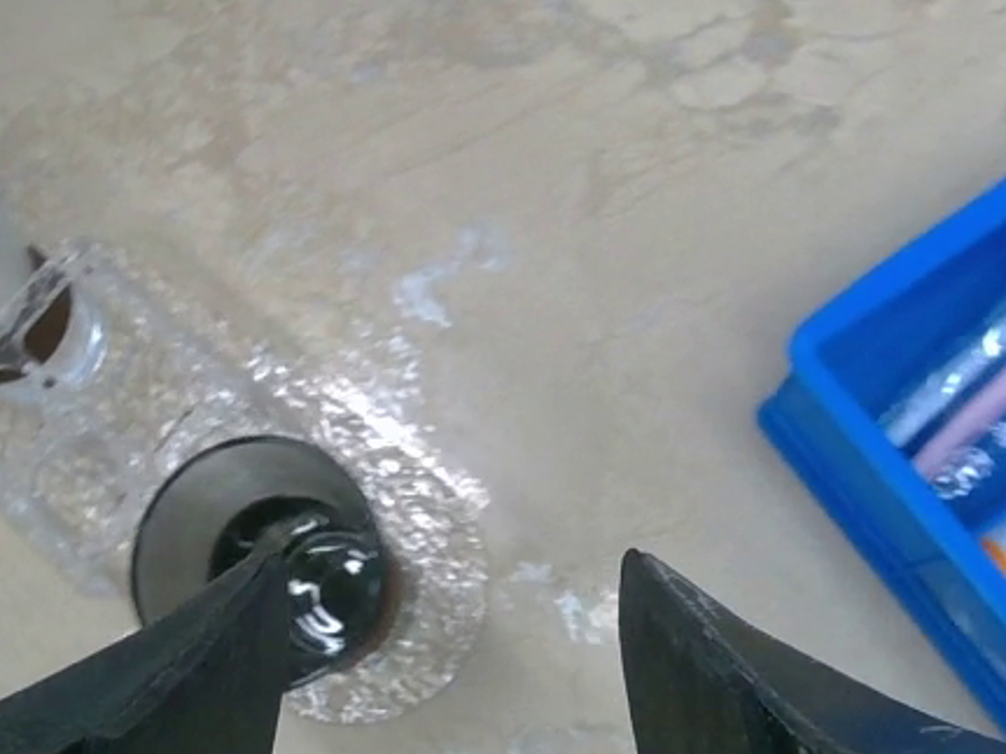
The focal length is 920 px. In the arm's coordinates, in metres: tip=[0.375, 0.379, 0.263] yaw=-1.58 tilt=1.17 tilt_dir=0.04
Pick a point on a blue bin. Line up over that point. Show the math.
Blue bin: at (818, 414)
Spot straight below the gripper: (530, 674)
Offset right in the image ≈ 0.108 m
Offset up in the image ≈ 0.086 m
Image right, in the arm's axes = (cos(yaw), sin(yaw)) = (cos(-1.58), sin(-1.58)) = (-0.009, -1.000)
Image up, in the arm's axes = (-sin(yaw), cos(yaw)) = (1.000, -0.009)
Move = offset right × image right + offset up × image up = 0.108 × (-0.009, -1.000) + 0.086 × (1.000, -0.009) = (0.085, -0.109) m
New position = tip + move = (0.375, 0.379) + (0.085, -0.109) = (0.460, 0.270) m
Length of the move = √(0.085² + (-0.109)²) = 0.138 m
Lined up already (within 0.02 m)? 0.138 ≥ 0.02, so no
